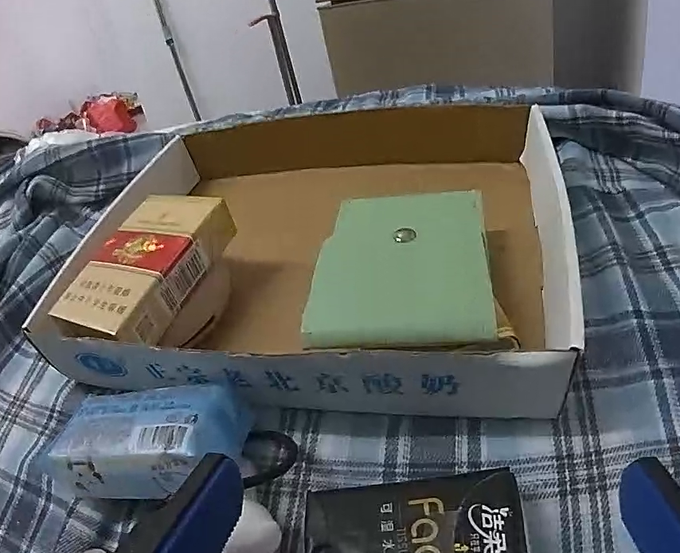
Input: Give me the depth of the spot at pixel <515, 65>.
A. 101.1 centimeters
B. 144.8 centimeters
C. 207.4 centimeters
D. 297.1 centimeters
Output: A.
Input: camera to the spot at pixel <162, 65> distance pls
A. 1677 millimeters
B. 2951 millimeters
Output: A.
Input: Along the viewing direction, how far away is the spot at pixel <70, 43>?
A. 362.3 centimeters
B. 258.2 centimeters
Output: B.
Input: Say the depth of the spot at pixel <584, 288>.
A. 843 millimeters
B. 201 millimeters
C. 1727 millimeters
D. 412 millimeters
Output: B.
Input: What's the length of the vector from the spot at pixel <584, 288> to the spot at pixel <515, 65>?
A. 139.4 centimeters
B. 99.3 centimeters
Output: B.
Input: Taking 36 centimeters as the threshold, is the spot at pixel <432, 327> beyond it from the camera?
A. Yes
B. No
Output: B.
